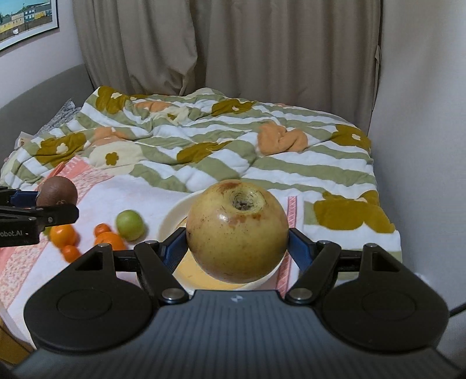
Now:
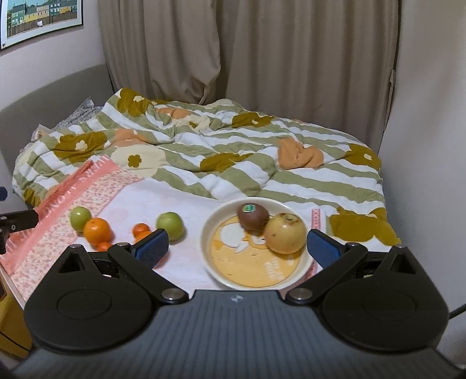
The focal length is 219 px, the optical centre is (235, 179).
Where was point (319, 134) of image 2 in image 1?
[303, 116]
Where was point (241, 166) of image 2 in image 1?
[219, 155]
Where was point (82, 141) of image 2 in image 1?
[63, 144]
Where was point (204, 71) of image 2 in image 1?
[181, 62]
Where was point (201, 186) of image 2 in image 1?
[176, 179]
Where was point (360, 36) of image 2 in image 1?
[340, 13]
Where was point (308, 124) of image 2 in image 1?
[292, 107]
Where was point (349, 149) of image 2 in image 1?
[335, 130]
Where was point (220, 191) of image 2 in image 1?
[196, 183]
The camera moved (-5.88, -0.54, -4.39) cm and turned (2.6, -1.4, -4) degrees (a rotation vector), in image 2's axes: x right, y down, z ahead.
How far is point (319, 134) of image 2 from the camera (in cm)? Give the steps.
Match in image 1: (303, 116)
Lens distortion: too large to triangulate
Depth by eye ≈ 115.9 cm
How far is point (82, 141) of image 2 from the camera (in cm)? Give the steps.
Match in image 1: (63, 144)
Lens distortion: too large to triangulate
Depth by eye ≈ 97.7 cm
